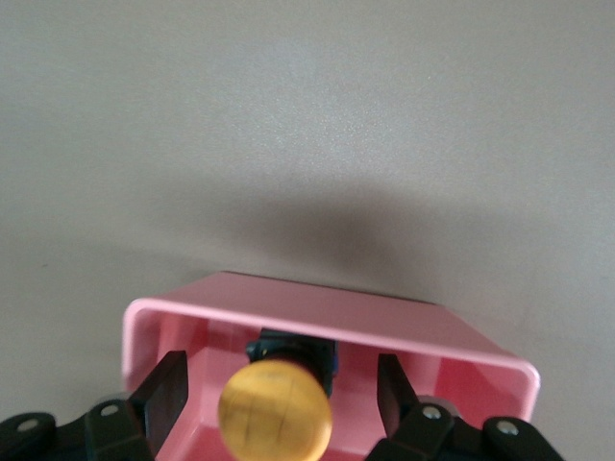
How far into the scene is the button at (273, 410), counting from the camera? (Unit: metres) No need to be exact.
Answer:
Measured from the camera, the button at (273, 410) is 0.12 metres away.
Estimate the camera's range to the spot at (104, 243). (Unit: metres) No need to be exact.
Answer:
The distance from the camera to the spot at (104, 243) is 0.20 metres.
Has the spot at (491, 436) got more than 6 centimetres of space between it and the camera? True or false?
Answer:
True.
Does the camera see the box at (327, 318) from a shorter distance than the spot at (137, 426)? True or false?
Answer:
False.
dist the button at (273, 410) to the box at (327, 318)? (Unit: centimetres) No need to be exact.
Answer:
A string stretched from the button at (273, 410) to the box at (327, 318) would measure 4 centimetres.
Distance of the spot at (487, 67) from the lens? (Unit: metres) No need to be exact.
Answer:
Along the camera's viewing axis, the spot at (487, 67) is 0.18 metres out.
